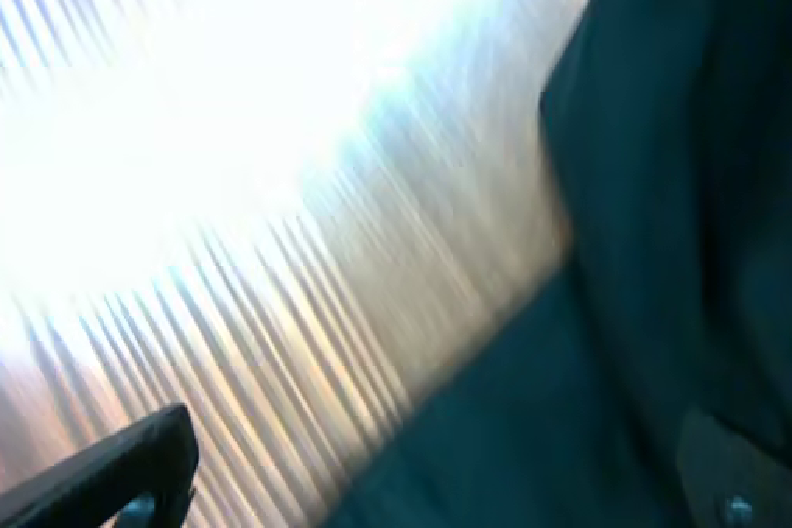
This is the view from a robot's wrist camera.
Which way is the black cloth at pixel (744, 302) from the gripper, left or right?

right

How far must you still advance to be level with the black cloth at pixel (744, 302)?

8 centimetres

